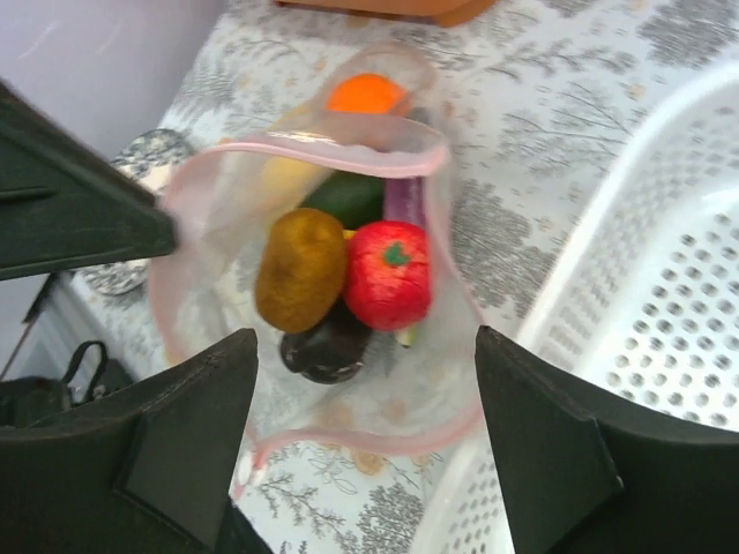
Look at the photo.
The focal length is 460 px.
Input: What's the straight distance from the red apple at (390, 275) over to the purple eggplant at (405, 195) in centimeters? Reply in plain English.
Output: Close to 9.5 cm.
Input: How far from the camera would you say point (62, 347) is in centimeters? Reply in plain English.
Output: Roughly 59.8 cm.
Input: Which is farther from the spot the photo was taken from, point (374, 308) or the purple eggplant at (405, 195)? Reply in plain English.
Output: That's the purple eggplant at (405, 195).
